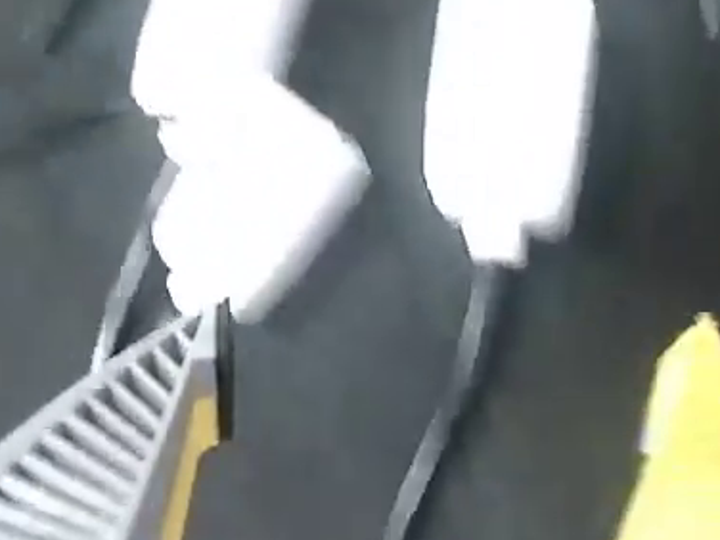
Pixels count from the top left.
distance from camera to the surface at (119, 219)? Approximately 23.5 centimeters.
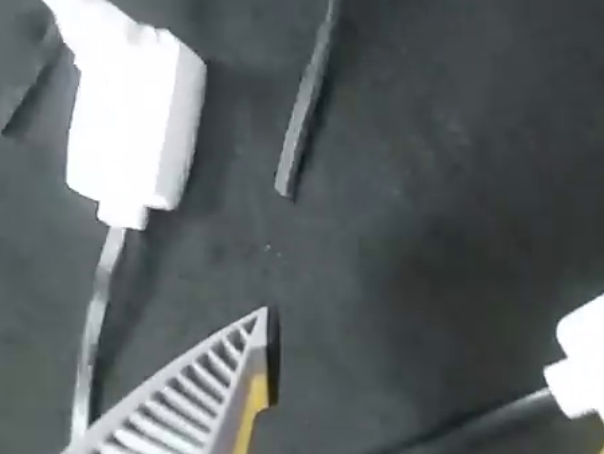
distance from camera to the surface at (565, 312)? Approximately 15.5 centimeters.
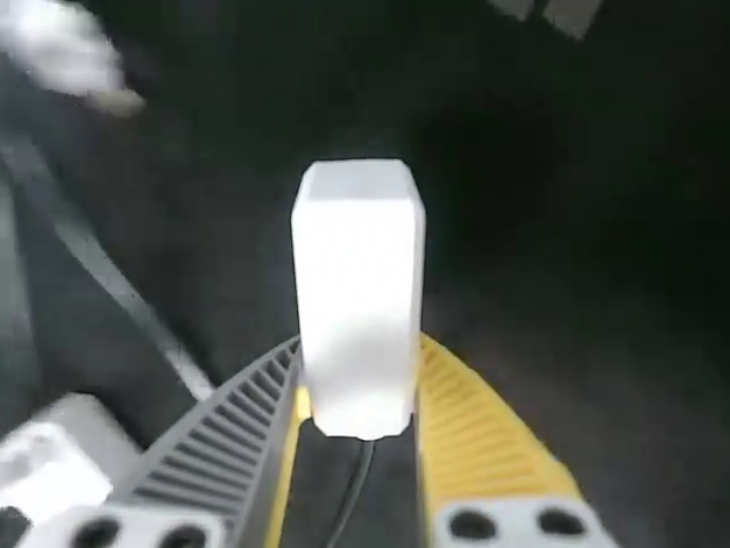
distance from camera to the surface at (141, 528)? Approximately 7.1 centimeters.
